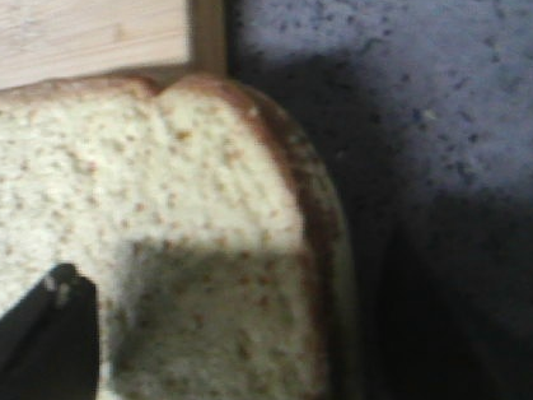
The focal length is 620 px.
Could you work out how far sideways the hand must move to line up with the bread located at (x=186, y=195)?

1.0 centimeters left

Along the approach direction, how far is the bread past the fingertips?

1.9 centimeters

